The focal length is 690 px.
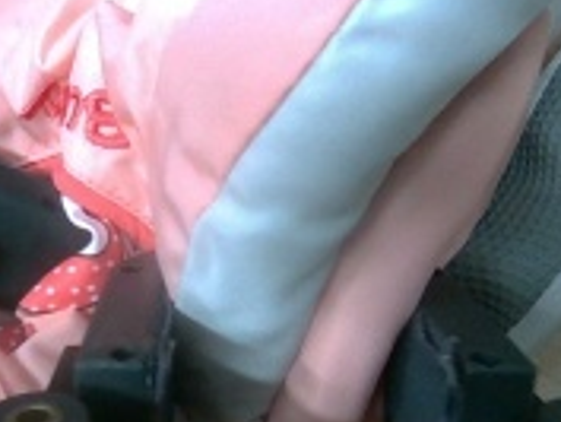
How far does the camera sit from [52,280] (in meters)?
0.091

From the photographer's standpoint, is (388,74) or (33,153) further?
(33,153)

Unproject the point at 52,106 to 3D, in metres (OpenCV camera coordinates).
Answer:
(-0.032, -0.015, 0.095)

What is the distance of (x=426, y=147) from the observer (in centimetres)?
7.5

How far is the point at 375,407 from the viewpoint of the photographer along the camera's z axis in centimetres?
9.2

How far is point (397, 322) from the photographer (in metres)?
0.084

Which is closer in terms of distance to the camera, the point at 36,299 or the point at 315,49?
the point at 315,49

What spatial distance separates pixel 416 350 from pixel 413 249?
12mm

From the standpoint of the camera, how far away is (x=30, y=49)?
0.324 feet

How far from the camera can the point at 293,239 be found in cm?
7.3

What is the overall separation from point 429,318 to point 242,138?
0.105 ft

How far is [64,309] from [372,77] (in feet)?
0.171

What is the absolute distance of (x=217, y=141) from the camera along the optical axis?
2.87 inches

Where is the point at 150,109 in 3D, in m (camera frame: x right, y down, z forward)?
(-0.015, -0.012, 0.081)

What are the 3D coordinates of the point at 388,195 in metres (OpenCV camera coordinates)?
(0.011, -0.002, 0.078)

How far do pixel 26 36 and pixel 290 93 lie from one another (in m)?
0.051

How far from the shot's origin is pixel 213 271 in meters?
0.077

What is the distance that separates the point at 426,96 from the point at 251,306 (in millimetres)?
29

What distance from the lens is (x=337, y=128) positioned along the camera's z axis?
2.63 inches

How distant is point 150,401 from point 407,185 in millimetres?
36

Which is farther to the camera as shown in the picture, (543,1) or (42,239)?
(42,239)
